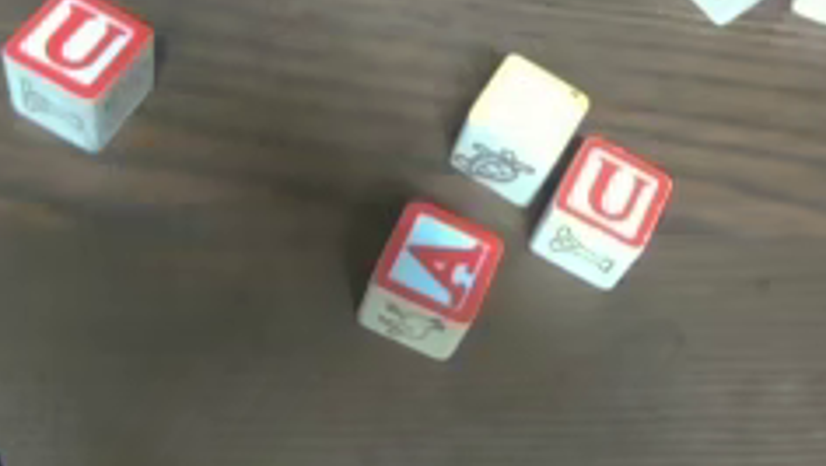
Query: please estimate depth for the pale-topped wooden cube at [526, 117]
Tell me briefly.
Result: The pale-topped wooden cube at [526, 117] sits 35.1 centimeters from the camera.
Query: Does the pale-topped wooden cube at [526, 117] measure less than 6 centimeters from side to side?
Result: yes
